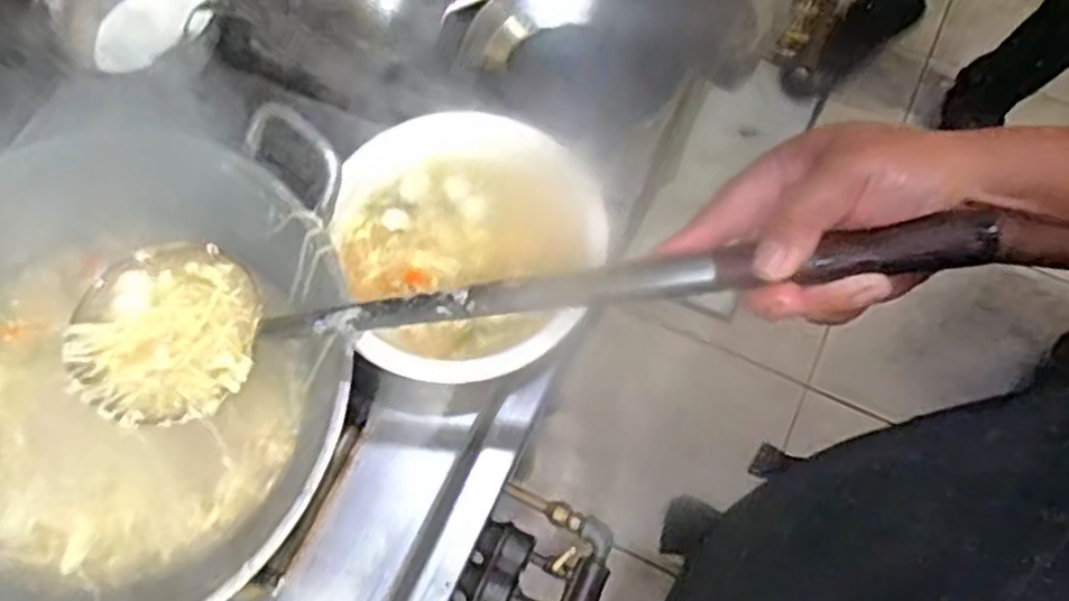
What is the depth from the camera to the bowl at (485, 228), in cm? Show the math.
Edges: (331, 237), (609, 237)
Real size across the view ~ 22.8 cm
Size in pixels = 609 - 331 = 278 px
Focal length ~ 820 px
Distance from the camera = focal length * real size / size in pixels = 820 * 22.8 / 278 = 67.3 cm
